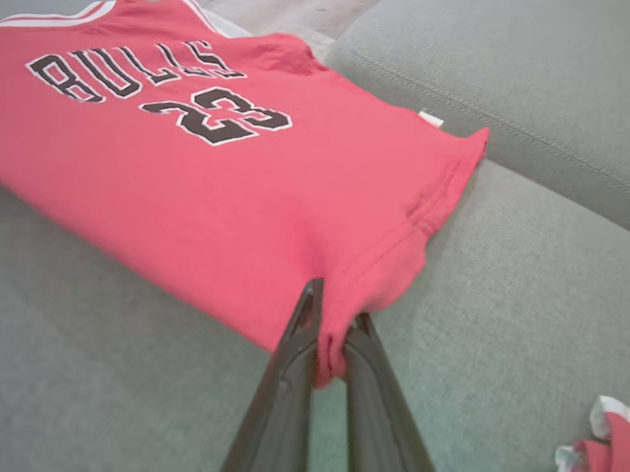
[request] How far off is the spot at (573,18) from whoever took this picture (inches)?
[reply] The distance from the camera to the spot at (573,18) is 18.7 in.
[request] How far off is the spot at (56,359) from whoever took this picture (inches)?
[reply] The distance from the camera to the spot at (56,359) is 6.1 in.
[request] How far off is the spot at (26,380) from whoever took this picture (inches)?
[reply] The distance from the camera to the spot at (26,380) is 5.9 in.
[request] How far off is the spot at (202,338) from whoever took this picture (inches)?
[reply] The distance from the camera to the spot at (202,338) is 6.4 in.
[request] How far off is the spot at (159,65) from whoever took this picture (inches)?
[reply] The distance from the camera to the spot at (159,65) is 10.1 in.
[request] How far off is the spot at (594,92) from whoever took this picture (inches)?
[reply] The distance from the camera to the spot at (594,92) is 15.2 in.
